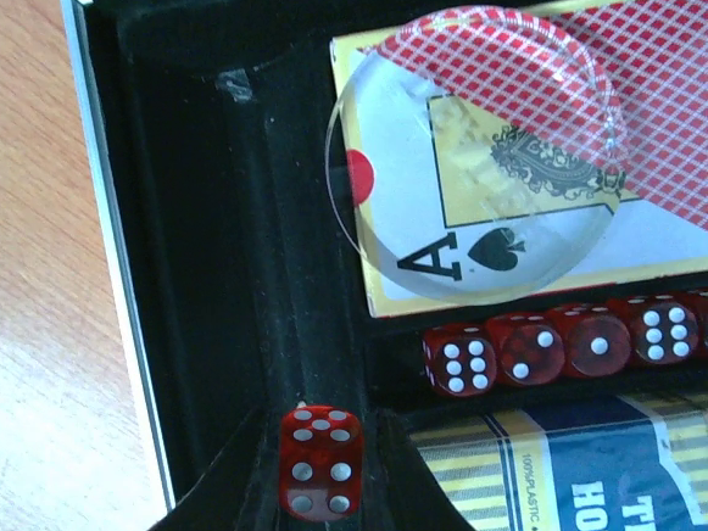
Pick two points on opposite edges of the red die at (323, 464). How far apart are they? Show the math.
Actual size: about 1.2 cm
Opposite edges: (279, 464), (361, 464)
Size in pixels = 361 - 279 = 82 px
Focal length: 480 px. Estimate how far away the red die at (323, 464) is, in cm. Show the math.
Depth = focal length * actual size / size in pixels = 480 * 1.2 / 82 = 7.0 cm
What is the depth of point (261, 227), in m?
0.134
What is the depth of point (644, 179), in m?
0.103
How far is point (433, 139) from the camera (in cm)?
10.3
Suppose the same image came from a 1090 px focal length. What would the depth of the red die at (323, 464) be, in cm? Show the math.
Depth = focal length * actual size / size in pixels = 1090 * 1.2 / 82 = 16.0 cm
